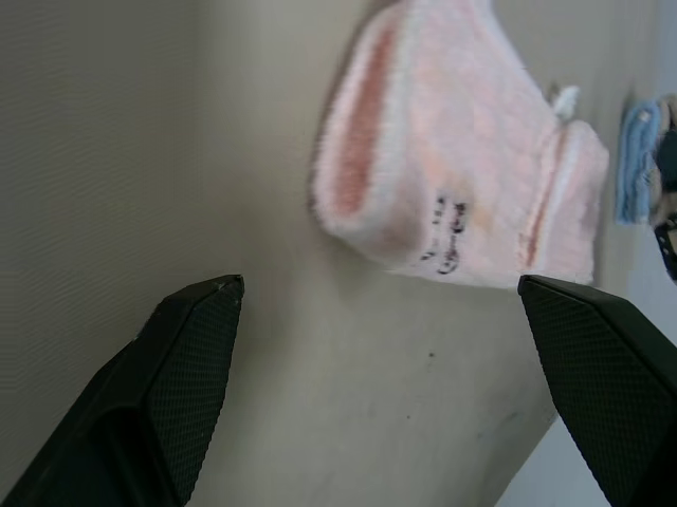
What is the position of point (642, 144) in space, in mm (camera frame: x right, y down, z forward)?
(357, -131, 482)

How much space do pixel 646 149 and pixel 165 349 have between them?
58.5cm

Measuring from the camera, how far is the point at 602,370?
0.07 metres

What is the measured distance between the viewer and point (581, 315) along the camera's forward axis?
0.251 feet

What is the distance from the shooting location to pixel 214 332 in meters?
0.08

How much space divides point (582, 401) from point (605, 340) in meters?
0.01

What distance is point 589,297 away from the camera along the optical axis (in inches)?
3.06

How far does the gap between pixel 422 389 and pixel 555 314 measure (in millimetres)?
121

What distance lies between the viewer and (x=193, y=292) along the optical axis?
0.09m

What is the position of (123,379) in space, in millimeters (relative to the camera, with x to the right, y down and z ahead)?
(-32, 18, 61)

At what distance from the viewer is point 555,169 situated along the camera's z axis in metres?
0.23

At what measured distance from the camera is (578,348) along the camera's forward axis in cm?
7.7

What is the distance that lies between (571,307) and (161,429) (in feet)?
0.25

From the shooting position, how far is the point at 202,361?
2.98 inches

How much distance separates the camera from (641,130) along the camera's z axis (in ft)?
1.57

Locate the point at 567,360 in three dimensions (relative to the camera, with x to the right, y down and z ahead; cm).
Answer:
(4.5, 2.1, 8.2)
